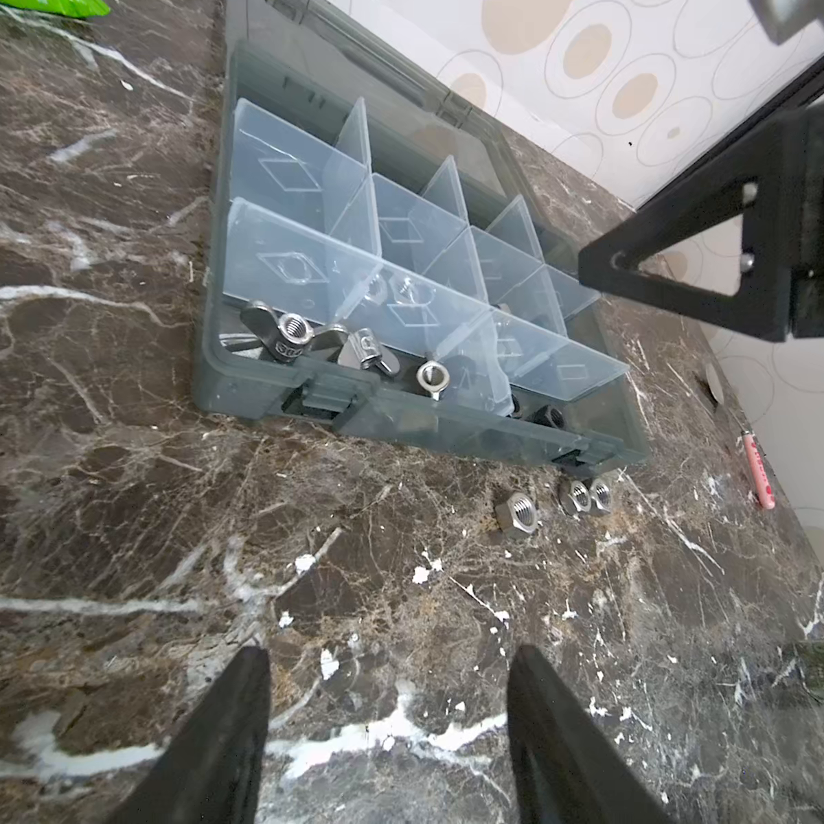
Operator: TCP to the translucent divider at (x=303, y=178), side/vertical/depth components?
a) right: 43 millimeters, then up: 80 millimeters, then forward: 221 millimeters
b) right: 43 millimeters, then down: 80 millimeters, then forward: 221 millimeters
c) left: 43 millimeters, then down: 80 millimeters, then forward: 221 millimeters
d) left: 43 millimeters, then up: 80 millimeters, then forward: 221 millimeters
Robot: d
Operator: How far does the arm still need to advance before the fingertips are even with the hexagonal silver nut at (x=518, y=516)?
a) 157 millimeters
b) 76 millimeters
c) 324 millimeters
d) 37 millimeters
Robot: a
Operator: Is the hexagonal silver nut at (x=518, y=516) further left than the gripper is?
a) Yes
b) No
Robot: b
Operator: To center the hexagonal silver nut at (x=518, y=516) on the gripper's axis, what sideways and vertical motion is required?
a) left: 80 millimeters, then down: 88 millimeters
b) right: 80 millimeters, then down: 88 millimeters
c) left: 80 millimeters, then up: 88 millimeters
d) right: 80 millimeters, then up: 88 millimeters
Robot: b
